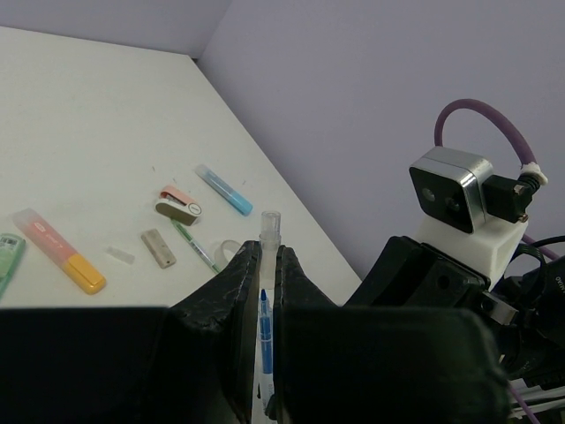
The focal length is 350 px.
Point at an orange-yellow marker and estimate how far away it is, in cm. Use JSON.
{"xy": [36, 229], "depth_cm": 37.1}
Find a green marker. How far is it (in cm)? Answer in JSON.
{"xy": [12, 245], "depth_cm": 34.6}
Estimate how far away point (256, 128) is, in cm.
81.4
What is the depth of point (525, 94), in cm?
53.5
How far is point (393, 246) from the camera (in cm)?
21.6
